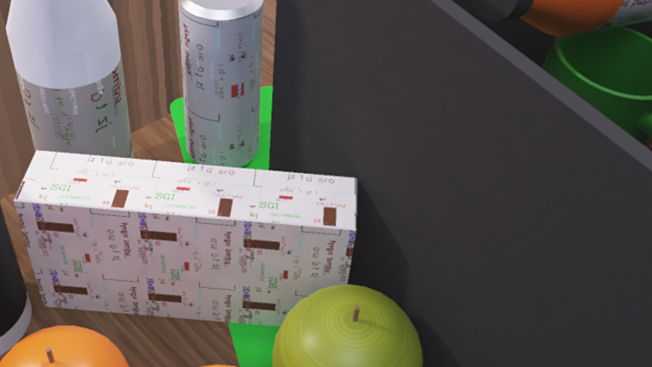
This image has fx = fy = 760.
Which is closer: the can at 221,68, the box at 183,236?
A. the can
B. the box
B. the box
Could you estimate how far the point at 318,206 is from the camera?
A. 66 cm
B. 174 cm
C. 40 cm
D. 107 cm
C. 40 cm
distance from camera to the point at 358,348?
A. 37 cm
B. 18 cm
A. 37 cm
Estimate the extra distance from the camera to the point at 80,157 compared with the point at 388,1.
A. 7 cm
B. 15 cm
C. 30 cm
A. 7 cm
Tell me the distance from the viewpoint to the point at 288,121.
A. 48 cm
B. 29 cm
A. 48 cm
From where this photo was taken, how far away is the point at 132,349?
A. 44 cm
B. 85 cm
A. 44 cm
